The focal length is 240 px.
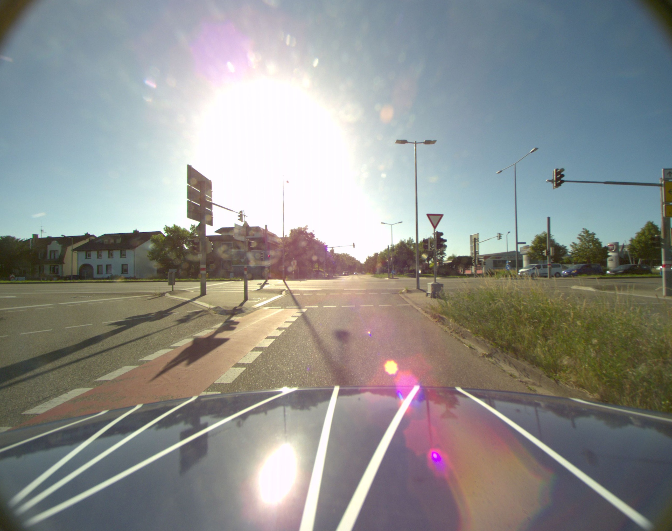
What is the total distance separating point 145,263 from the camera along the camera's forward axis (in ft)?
157

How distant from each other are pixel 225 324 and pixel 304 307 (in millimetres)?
3264

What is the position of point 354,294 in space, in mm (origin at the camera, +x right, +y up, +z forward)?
(990, -1529, 13595)

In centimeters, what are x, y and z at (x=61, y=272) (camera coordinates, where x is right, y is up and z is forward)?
(-5833, -90, 4982)

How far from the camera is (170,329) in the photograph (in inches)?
258

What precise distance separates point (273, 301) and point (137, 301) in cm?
703

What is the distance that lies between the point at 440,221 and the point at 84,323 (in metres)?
13.8

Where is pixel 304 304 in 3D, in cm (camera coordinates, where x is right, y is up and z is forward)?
(-145, -158, 1036)

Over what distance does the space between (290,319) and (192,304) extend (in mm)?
5853

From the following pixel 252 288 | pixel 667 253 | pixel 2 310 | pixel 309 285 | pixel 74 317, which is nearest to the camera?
pixel 74 317

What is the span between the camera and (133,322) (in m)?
7.51

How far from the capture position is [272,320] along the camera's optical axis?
24.4ft

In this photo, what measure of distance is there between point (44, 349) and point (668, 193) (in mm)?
22876

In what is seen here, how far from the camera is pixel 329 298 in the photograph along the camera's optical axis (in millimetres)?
12000

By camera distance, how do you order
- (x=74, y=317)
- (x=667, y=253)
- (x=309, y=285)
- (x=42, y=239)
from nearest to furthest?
1. (x=74, y=317)
2. (x=309, y=285)
3. (x=667, y=253)
4. (x=42, y=239)

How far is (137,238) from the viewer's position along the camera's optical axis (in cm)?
4885

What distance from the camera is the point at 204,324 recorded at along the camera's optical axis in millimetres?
7047

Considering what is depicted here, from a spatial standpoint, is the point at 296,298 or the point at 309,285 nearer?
the point at 296,298

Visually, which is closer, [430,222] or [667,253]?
[430,222]

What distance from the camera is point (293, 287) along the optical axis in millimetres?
18000

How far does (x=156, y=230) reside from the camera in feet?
167

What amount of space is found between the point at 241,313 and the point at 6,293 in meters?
20.2

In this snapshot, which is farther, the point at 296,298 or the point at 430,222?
the point at 296,298
